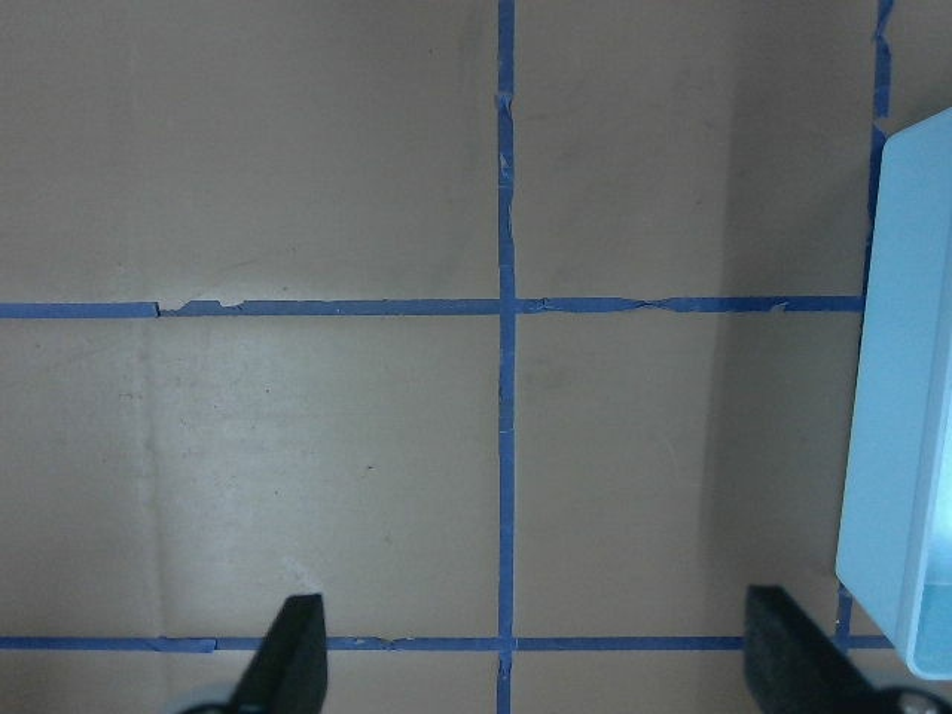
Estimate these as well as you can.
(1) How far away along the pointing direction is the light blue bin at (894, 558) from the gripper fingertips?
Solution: 22.9 cm.
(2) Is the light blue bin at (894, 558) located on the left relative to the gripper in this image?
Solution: No.
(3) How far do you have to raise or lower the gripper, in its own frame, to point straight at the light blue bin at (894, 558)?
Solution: 8.4 cm down.
